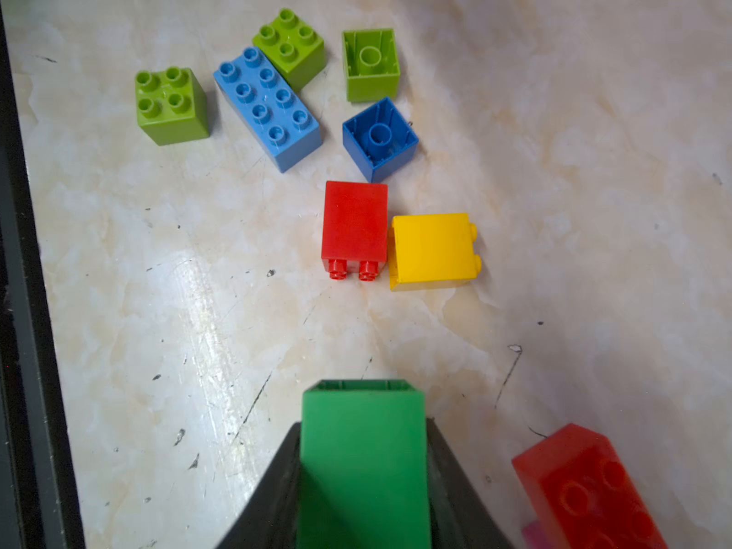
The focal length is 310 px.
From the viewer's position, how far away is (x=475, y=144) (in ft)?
0.650

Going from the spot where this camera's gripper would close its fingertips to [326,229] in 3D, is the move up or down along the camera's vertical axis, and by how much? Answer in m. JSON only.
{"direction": "up", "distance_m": 0.068}

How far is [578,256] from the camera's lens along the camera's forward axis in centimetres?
18.9

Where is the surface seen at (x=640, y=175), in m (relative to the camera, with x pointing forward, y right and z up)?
(0.201, 0.180, 0.060)

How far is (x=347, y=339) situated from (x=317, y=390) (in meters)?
0.091

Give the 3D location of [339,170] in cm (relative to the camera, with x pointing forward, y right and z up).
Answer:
(18.9, -1.7, 6.0)

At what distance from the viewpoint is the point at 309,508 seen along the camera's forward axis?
0.245ft

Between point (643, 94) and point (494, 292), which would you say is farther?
point (643, 94)

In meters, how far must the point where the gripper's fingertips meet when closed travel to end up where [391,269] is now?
0.084

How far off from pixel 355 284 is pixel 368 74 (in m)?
0.119

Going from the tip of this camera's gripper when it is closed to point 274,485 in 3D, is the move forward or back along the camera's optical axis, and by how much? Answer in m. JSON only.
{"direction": "back", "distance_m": 0.027}

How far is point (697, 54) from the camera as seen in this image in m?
0.221

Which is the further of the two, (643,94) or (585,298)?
(643,94)

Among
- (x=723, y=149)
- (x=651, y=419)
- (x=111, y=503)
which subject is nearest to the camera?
(x=111, y=503)

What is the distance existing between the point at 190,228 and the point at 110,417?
0.100m

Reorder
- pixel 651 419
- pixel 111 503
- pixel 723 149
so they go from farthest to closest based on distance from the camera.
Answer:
pixel 723 149 → pixel 651 419 → pixel 111 503

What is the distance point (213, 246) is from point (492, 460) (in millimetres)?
188

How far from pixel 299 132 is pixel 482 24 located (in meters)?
0.159

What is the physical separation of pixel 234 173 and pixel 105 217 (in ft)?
0.250

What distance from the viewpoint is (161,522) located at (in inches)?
6.01

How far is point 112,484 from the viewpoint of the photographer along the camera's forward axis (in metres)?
0.154

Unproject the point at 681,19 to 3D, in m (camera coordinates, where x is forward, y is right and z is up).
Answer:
(0.226, 0.237, 0.177)

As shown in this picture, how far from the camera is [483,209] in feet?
0.625

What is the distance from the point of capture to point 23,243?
17.1 cm

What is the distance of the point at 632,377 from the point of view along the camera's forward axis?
0.178 m

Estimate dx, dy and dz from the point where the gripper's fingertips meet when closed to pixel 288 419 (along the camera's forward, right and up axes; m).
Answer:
(0.067, -0.041, -0.023)

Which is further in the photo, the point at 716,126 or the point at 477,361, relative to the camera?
the point at 716,126
